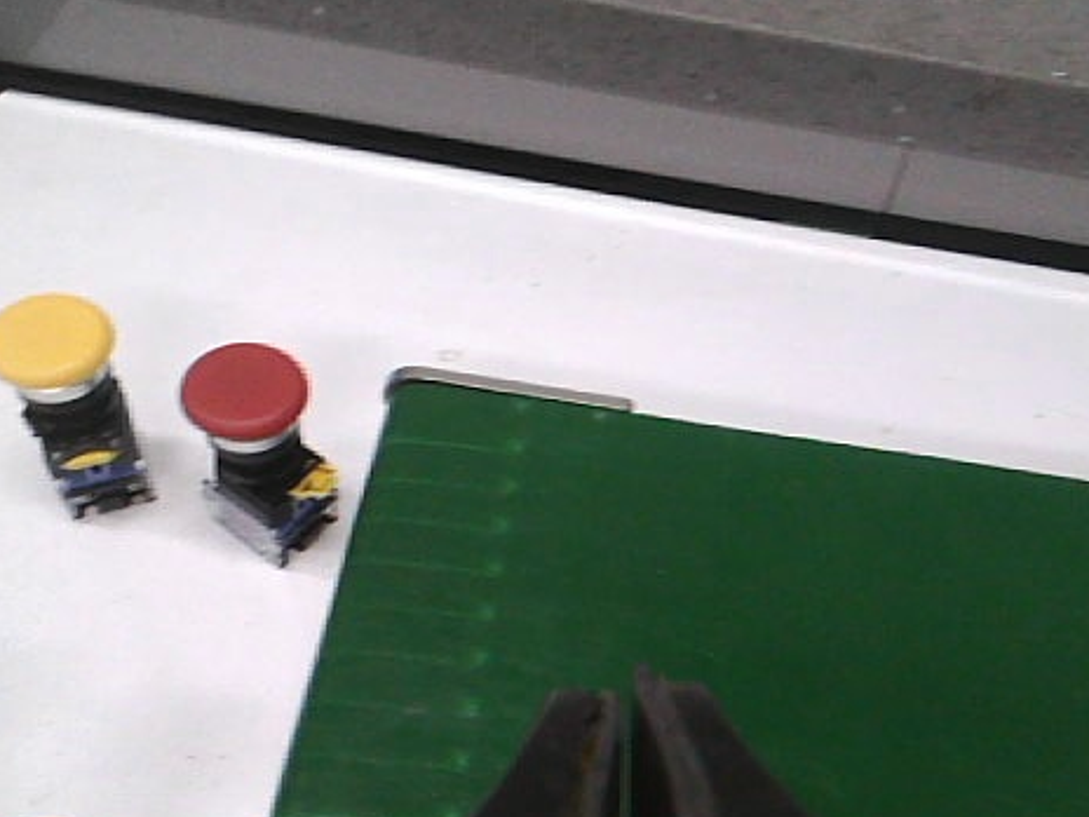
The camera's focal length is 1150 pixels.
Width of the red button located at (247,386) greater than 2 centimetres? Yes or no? yes
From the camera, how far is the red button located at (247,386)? approx. 13.9 inches
